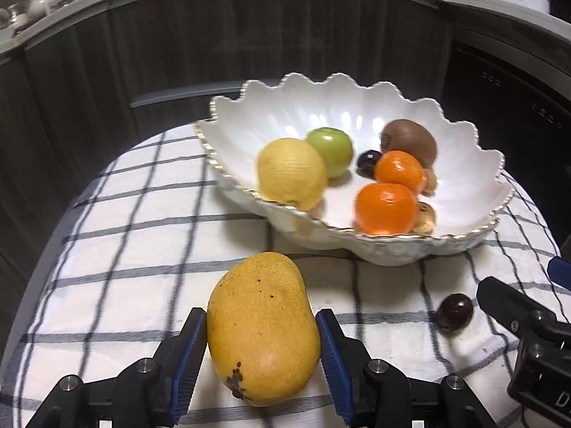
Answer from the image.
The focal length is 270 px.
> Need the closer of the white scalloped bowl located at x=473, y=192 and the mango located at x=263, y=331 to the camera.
The mango.
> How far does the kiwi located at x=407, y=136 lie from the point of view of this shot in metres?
0.220 m.
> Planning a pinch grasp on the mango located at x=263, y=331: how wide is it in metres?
0.045 m.
